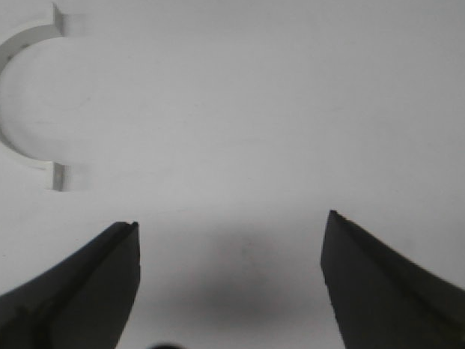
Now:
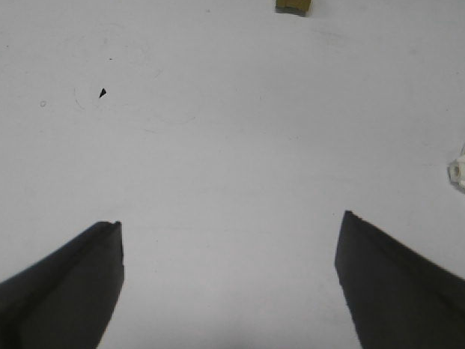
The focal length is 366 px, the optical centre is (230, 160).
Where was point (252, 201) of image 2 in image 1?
[166, 180]
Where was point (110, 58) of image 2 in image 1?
out of view
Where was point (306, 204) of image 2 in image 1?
[220, 172]
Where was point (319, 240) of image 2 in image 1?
[236, 205]
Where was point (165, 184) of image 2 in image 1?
[73, 179]
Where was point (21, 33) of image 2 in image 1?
out of view
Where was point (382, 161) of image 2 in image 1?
[290, 113]
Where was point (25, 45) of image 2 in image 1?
out of view
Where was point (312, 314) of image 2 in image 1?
[235, 275]
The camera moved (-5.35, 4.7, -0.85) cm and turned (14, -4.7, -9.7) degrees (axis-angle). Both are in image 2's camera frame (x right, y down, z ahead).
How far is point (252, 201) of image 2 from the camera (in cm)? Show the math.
Match in image 1: (166, 180)
Lens distortion: small
With the camera's turn undone = (166, 180) rotated by (-14, 4.7, 9.7) degrees = (184, 263)
Disparity in x = 184 - 252 = -68 px
Pixels from centre = 184 - 230 = -46 px
Depth = (focal length * move right - pixels from centre * move ahead) / disparity = (366 * (-5.35) - (-46) * (-0.85)) / (-68) = (-1958.1 - 39.1) / (-68) = -1997.2 / (-68) = 29.4 cm
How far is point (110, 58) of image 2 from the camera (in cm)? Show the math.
Match in image 1: out of view, so can't triangulate
Estimated depth ~ 34.3 cm
